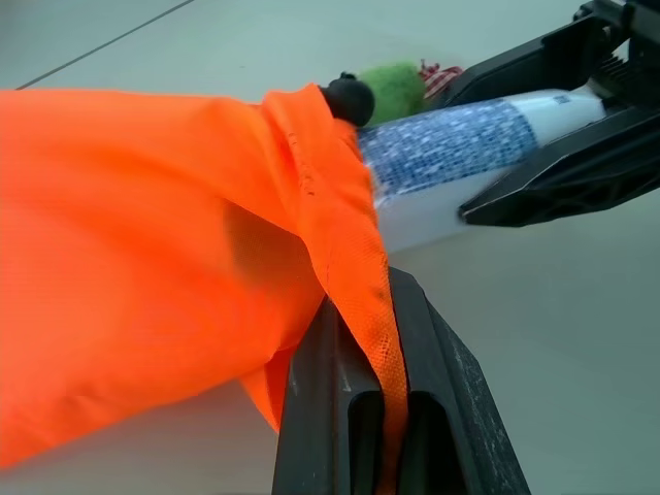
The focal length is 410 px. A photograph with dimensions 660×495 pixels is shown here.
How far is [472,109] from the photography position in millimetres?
128

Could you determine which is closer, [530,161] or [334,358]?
[334,358]

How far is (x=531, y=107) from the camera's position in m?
0.126

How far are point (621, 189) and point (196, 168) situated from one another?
12.1cm

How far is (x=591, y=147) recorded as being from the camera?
11.2 centimetres

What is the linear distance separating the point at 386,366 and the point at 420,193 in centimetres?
6.8

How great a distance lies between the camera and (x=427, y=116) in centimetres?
13.0

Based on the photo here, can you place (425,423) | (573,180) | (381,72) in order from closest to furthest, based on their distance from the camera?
(425,423) → (573,180) → (381,72)

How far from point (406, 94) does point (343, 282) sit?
0.361ft

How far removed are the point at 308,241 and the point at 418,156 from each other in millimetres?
59

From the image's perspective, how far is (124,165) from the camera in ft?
0.356

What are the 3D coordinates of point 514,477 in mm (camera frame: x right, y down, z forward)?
(24, 30, 53)

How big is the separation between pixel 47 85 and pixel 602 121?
0.271m

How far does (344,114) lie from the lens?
12.9cm

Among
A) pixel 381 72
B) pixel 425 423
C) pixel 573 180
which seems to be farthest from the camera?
pixel 381 72

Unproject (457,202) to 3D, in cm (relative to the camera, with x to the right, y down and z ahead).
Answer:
(3.8, -1.4, 12.2)

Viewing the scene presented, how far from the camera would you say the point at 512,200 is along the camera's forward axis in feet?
0.380

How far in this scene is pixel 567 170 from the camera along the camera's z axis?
0.371 ft

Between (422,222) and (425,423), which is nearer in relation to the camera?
(425,423)

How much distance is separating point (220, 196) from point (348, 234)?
1.71 inches

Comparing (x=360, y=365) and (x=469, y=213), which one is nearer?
(x=360, y=365)

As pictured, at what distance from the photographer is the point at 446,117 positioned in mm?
127

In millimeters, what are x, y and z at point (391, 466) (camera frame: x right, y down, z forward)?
(10, 34, 63)
